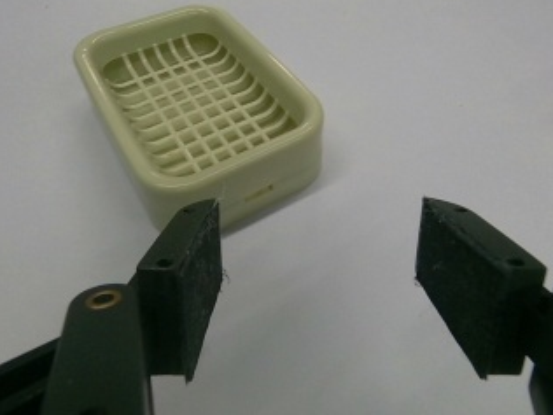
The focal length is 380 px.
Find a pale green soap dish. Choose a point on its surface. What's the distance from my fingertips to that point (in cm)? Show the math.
Where the fingertips would meet: pixel (312, 230), depth: about 11.4 cm
Pale green soap dish: pixel (214, 118), depth: about 18.3 cm
Ahead = object depth - fingertip depth = 18.3 - 11.4 = 6.9 cm
Right of the fingertips: about -4.1 cm
Down from the fingertips: about -4.9 cm
Total distance = sqrt(ahead^2 + right^2 + down^2) = sqrt(6.9^2 + (-4.1)^2 + (-4.9)^2) = 9.4 cm
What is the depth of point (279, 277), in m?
0.154
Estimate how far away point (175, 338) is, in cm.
7.2
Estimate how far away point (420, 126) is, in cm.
20.5
